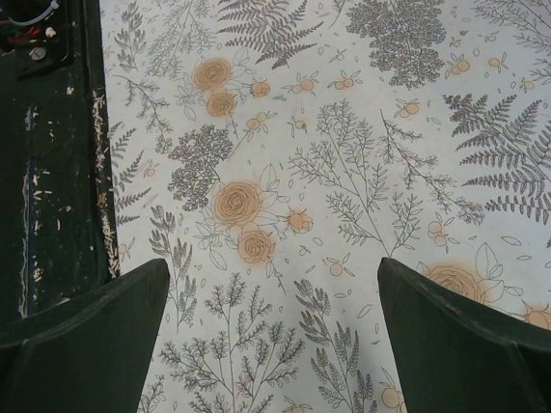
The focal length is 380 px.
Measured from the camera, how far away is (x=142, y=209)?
329mm

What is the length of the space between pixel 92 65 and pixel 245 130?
0.22 meters

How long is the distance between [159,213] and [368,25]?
260 mm

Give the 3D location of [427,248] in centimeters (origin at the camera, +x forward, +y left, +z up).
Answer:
(26.5, -10.7, -3.0)

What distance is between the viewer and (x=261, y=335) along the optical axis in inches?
10.41

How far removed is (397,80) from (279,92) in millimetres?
104

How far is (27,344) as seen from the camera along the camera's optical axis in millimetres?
68

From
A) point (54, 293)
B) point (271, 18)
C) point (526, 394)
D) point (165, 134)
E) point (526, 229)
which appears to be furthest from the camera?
point (271, 18)

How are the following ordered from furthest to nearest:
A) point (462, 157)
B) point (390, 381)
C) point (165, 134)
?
1. point (165, 134)
2. point (462, 157)
3. point (390, 381)

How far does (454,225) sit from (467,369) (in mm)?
209

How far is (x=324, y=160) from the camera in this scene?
311mm

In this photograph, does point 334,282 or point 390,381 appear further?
point 334,282

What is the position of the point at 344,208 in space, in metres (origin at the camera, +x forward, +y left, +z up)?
(0.290, -0.053, -0.002)

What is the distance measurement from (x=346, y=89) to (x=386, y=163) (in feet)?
0.27

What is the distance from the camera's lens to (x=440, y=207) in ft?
0.90

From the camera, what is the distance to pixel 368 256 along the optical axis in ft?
0.89

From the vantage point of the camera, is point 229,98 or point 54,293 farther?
point 229,98

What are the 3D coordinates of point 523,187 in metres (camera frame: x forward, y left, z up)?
(0.269, -0.177, 0.013)

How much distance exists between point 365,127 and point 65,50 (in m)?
0.35

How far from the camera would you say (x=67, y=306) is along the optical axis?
95 millimetres

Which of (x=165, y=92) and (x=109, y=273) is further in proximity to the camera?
(x=165, y=92)

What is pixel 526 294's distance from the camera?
0.788 feet

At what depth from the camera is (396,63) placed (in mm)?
336
